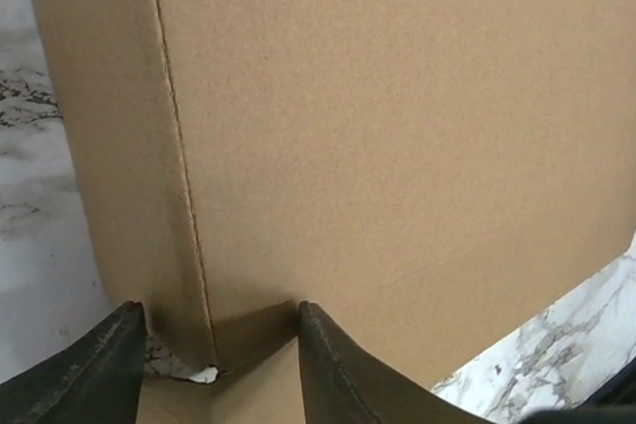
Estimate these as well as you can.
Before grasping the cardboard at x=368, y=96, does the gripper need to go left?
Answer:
Nope.
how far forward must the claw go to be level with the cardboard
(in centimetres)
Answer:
3.9 cm.
